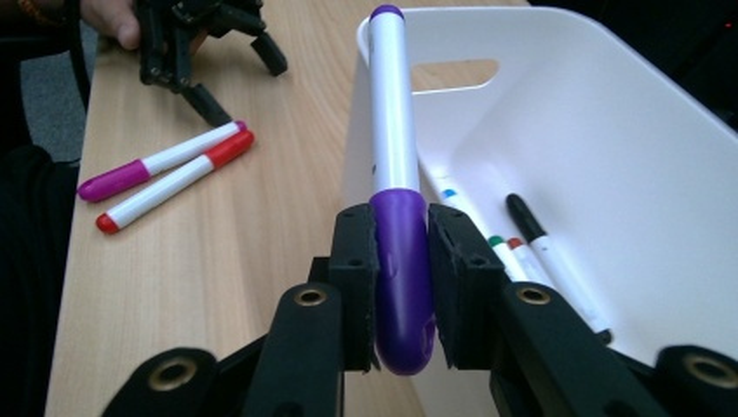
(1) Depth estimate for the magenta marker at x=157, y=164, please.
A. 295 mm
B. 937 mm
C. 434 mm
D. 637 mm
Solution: A
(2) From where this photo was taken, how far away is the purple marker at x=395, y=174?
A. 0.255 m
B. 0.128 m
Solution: B
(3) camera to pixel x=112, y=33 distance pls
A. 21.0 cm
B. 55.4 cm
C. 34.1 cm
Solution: C
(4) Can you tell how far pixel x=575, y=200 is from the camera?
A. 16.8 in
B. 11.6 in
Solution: B
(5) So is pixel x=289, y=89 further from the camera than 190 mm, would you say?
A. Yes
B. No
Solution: A
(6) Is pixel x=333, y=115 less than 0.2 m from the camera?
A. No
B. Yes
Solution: A
